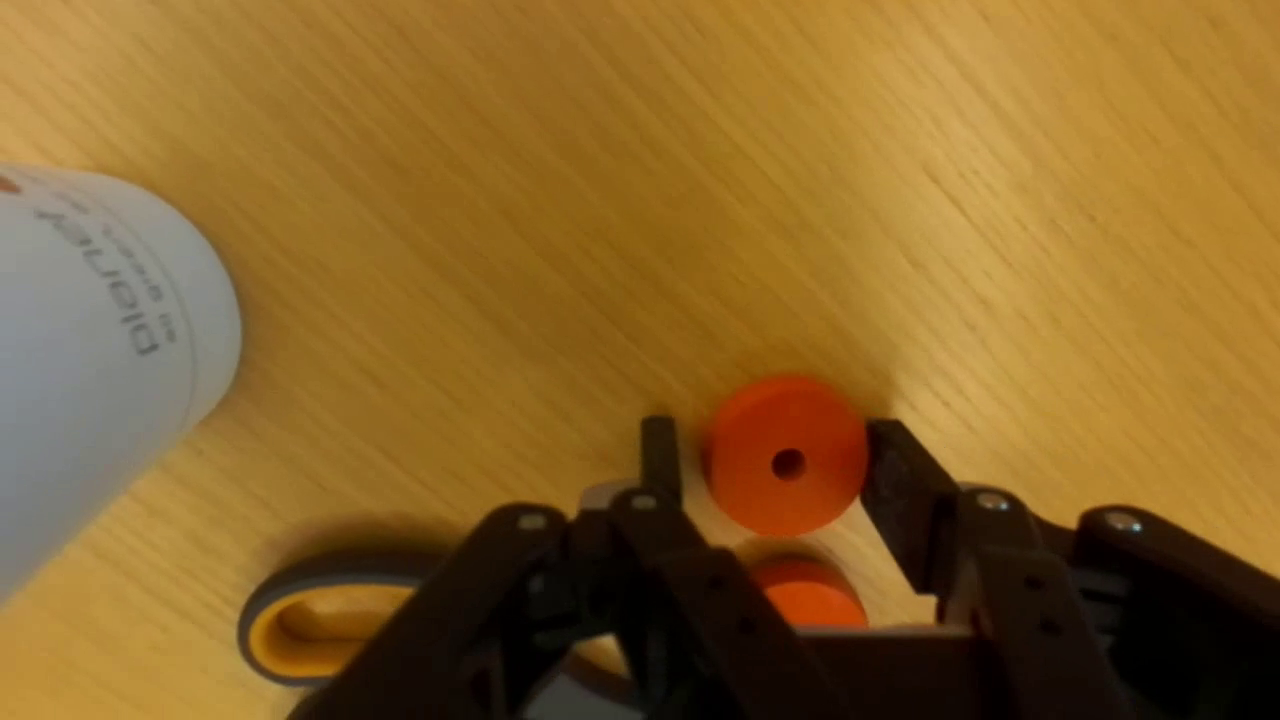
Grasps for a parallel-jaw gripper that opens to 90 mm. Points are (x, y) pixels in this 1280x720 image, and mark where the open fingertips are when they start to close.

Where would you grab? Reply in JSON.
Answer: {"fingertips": [[241, 550], [375, 665]]}

